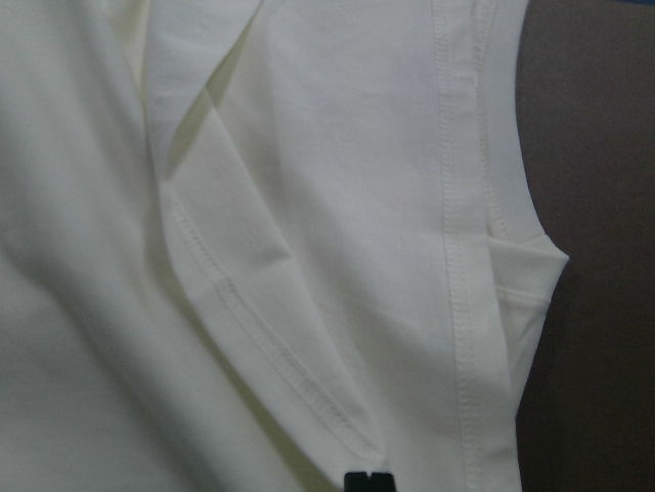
For the spot at (111, 462) versus the spot at (70, 96), closer to the camera is the spot at (111, 462).
The camera sees the shirt at pixel (307, 204) at a depth of 23.2cm.
Going straight from the spot at (323, 63) to the shirt at pixel (307, 204) covers 7.6cm.
The spot at (222, 75) is at a depth of 24.9cm.
Measured in 3D, the distance from the spot at (222, 75) to the spot at (369, 361) is 16.4cm.
The camera sees the spot at (323, 63) at a depth of 24.6cm.
The vector from the spot at (70, 96) to the spot at (111, 462) has a length of 17.8cm.
